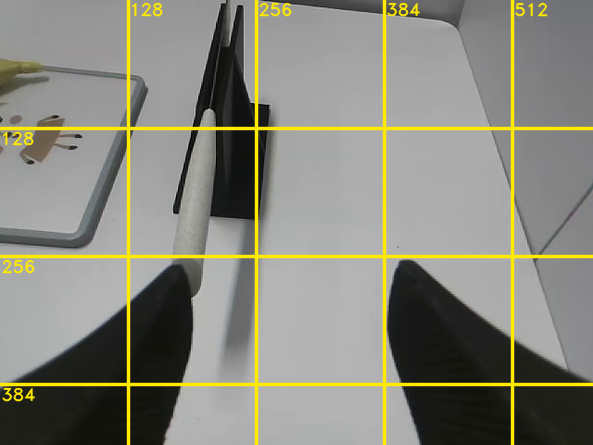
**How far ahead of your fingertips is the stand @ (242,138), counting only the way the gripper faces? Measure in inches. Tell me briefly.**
13.1 inches ahead.

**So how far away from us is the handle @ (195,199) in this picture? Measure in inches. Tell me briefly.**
Its depth is about 11.1 inches.

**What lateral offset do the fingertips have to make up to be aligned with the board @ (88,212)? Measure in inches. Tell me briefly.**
Close to 6.8 inches to the left.

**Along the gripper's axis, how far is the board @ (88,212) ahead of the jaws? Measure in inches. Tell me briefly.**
Looks like 10.4 inches.

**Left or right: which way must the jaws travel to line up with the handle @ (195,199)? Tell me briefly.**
That's left.

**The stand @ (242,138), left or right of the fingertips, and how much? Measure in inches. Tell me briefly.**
1.7 inches to the left.

